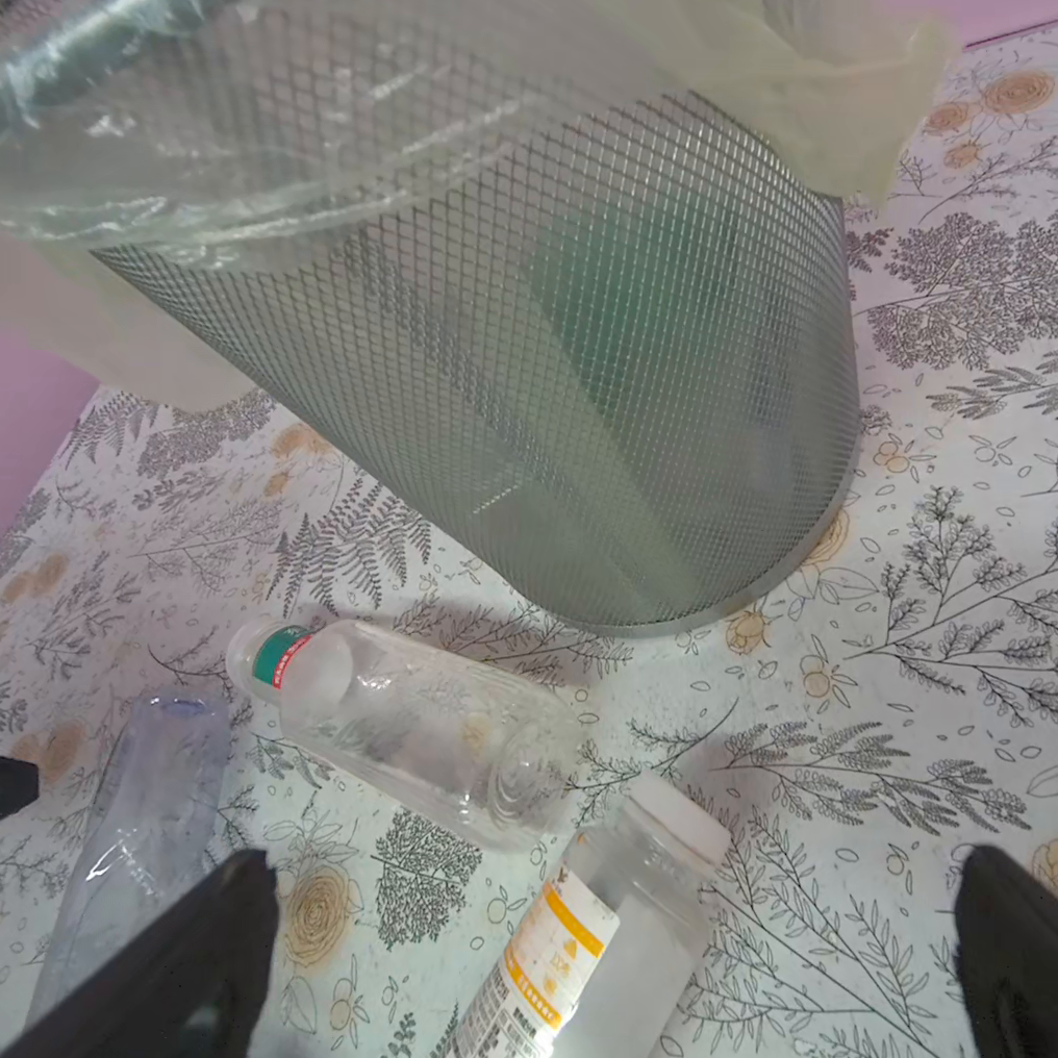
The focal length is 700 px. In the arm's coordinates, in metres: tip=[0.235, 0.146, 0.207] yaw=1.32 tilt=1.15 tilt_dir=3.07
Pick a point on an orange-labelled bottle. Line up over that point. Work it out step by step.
Orange-labelled bottle: pixel (579, 964)
Spot straight below the gripper: (836, 1005)
Error right in the picture: about -0.073 m
Error up in the picture: about 0.008 m
Picture right, in the arm's axes = (cos(yaw), sin(yaw)) = (cos(1.32), sin(1.32)) = (0.248, 0.969)
Picture up, in the arm's axes = (-sin(yaw), cos(yaw)) = (-0.969, 0.248)
Move = error right * picture right + error up * picture up = -0.073 * (0.248, 0.969) + 0.008 * (-0.969, 0.248) = (-0.026, -0.069) m
Target = tip + move = (0.235, 0.146) + (-0.026, -0.069) = (0.209, 0.077) m
Length of the move = sqrt((-0.026)^2 + (-0.069)^2) = 0.074 m
Already lined up (within 0.02 m)? 0.074 >= 0.02, so no
